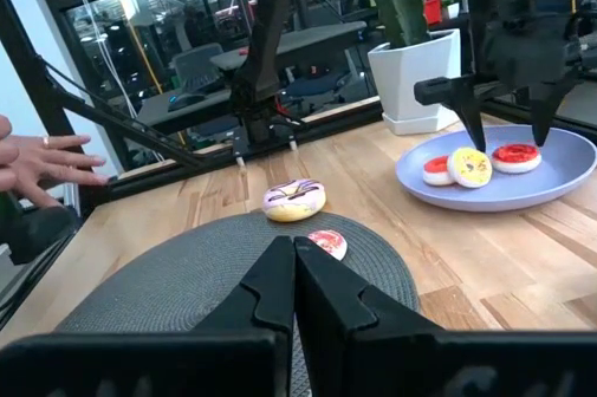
How far is it, along the gripper's heading, from the fingertips to the donut located at (296, 197) (meters)? Leave out the unit.
Answer:
0.343
How far is it, along the gripper's heading, from the fingertips to the lavender plate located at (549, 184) (meters)? Leave out the unit.
Answer:
0.269
What's the left-right separation from the fingertips to the lavender plate (meters)? Leave out the unit. Use signs: + is right.
Answer:
0.283
